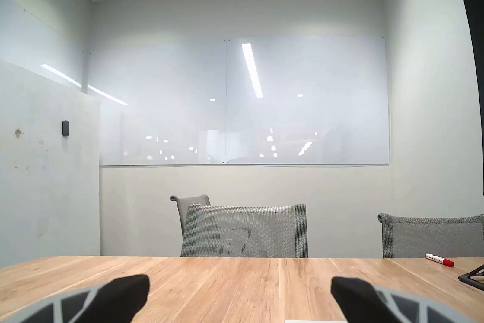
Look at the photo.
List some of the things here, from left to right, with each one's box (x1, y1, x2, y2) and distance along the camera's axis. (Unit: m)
- wall whiteboard: [88, 40, 226, 165]; 2.745 m
- white rolling whiteboard: [89, 35, 389, 165]; 2.573 m
- gray mesh chair: [170, 195, 210, 236]; 1.813 m
- gray mesh chair: [181, 203, 308, 258]; 1.097 m

